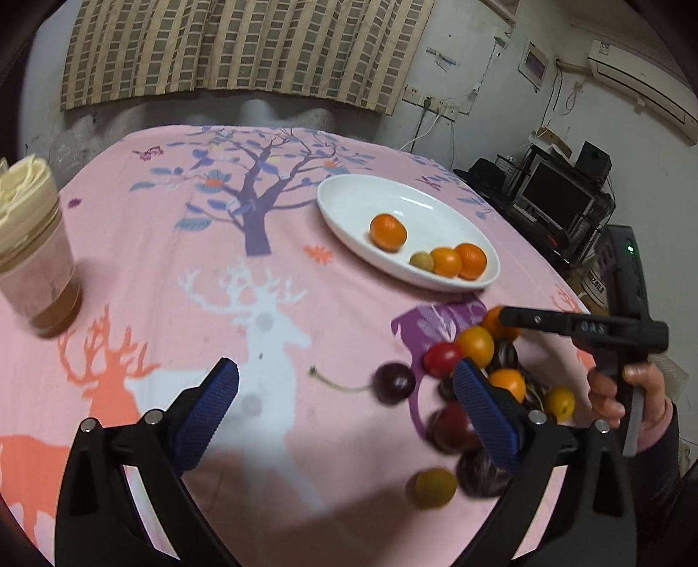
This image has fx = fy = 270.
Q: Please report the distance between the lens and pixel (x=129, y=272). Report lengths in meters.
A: 0.179 meters
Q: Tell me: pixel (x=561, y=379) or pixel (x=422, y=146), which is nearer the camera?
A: pixel (x=561, y=379)
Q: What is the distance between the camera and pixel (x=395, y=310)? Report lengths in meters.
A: 0.241 meters
